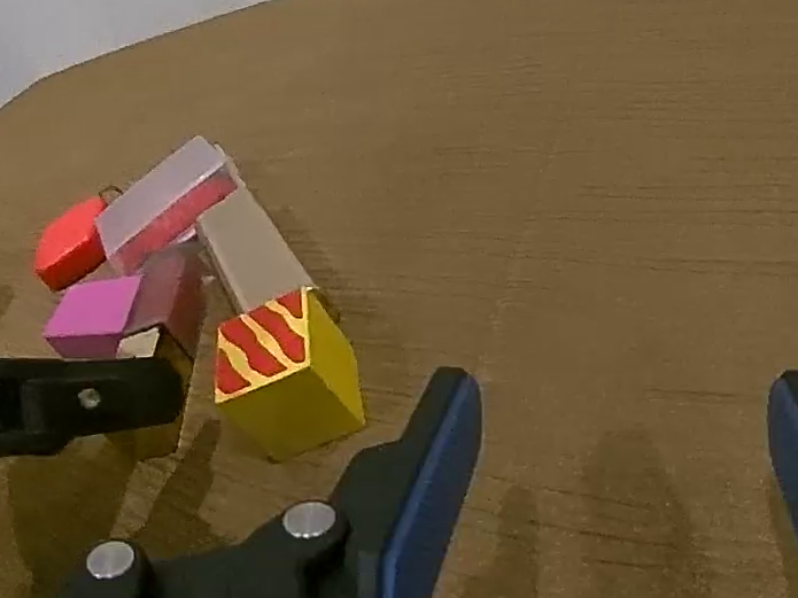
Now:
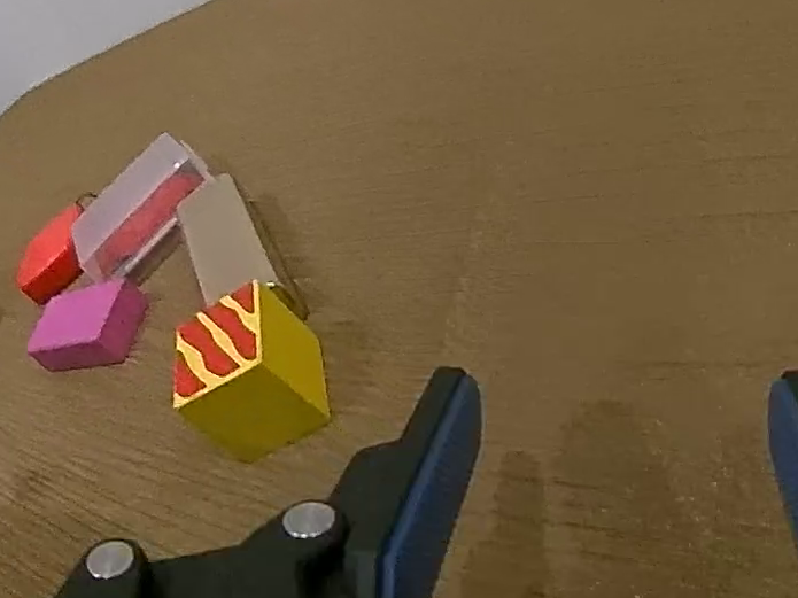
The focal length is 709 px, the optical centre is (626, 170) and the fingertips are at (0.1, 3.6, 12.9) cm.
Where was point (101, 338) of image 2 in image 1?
[124, 329]
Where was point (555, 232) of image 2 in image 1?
[593, 263]
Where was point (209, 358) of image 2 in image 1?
[254, 358]
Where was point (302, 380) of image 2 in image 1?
[342, 386]
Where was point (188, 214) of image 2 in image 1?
[213, 215]
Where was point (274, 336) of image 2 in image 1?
[320, 342]
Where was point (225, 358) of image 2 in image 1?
[271, 359]
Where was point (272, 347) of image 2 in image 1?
[319, 352]
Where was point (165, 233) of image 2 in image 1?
[194, 232]
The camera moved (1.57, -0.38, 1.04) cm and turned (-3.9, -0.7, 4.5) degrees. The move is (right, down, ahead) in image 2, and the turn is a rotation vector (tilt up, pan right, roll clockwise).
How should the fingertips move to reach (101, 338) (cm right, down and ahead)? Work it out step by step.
Same point in image 1: (124, 329)
Lens distortion: too large to triangulate
Estimated depth ≈ 21.9 cm
Right of the camera ≈ -20.9 cm
Down from the camera ≈ 6.7 cm
From the fingertips = (right, down, depth) - fingertips = (-20.9, 6.7, 21.9) - (0.1, 3.6, 12.9) = (-21.0, 3.1, 9.0) cm
Between the fingers? no
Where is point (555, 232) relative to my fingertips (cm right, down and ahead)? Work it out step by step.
Same point in image 1: (593, 263)
Lens distortion: small
Without the rotation = (593, 263) rotated by (3.9, 0.7, -4.5) degrees = (607, 216)
Shift in x = 607 - 555 = 52 px
Pixels from centre = 607 - 626 = -19 px
Depth = (focal length * move right - pixels from centre * move ahead) / shift = (709 * 1.57 - (-19) * 1.04) / 52 = (1113.13 - (-19.76)) / 52 = 1132.89 / 52 = 21.8 cm
Right of the camera = (x - centre x) * depth / focal length = (555 - 626) * 21.8 / 709 = -2.2 cm
Down from the camera = (y - centre y) * depth / focal length = (232 - 170) * 21.8 / 709 = 1.9 cm
From the fingertips = (right, down, depth) - fingertips = (-2.2, 1.9, 21.8) - (0.1, 3.6, 12.9) = (-2.3, -1.7, 8.9) cm
Between the fingers? no
